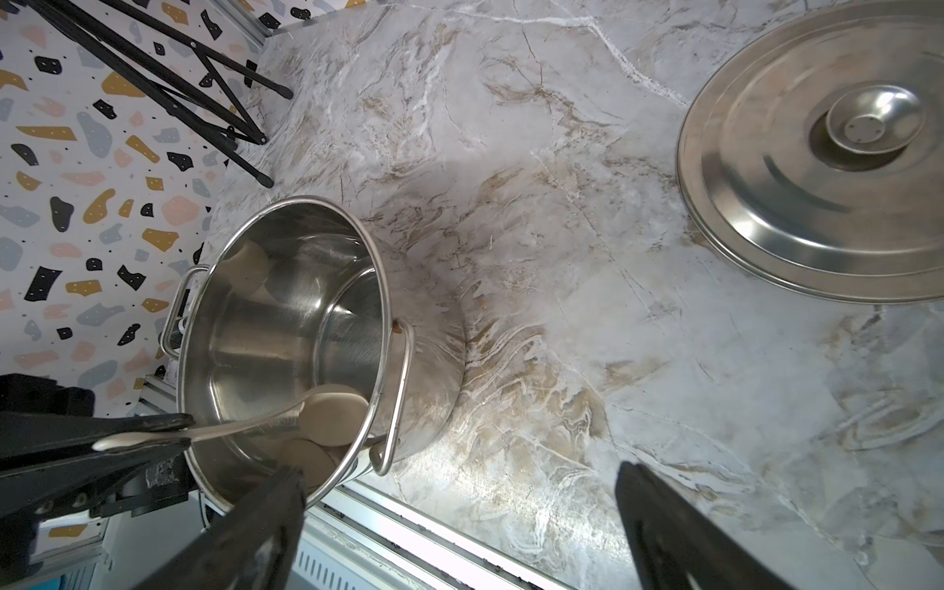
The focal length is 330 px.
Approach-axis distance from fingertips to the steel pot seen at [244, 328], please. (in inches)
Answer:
11.1 inches
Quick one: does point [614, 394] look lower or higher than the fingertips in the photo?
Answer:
higher
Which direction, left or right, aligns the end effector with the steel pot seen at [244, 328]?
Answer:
left
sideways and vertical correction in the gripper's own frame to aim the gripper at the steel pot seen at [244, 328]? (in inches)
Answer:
left 10.9 inches / down 5.1 inches
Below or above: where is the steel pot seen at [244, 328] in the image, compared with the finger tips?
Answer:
above
